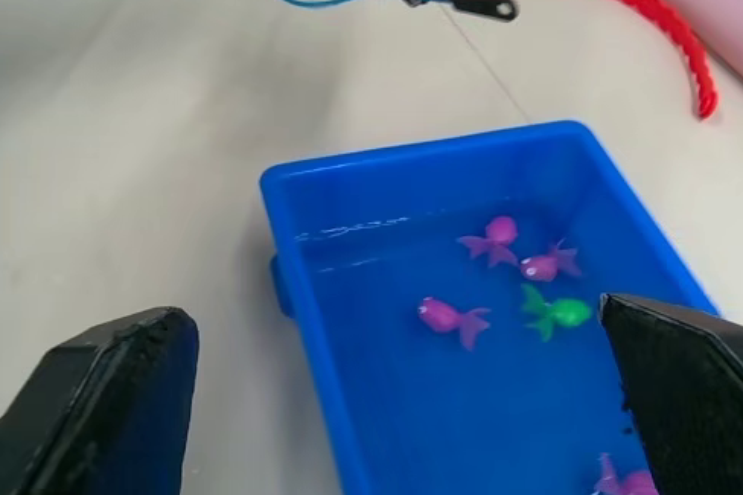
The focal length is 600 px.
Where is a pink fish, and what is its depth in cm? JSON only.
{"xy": [439, 314], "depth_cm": 32.7}
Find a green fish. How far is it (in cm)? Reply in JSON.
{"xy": [567, 314], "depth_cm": 33.5}
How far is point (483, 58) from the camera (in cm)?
50.6
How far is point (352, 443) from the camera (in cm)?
22.6
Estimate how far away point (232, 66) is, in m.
0.475
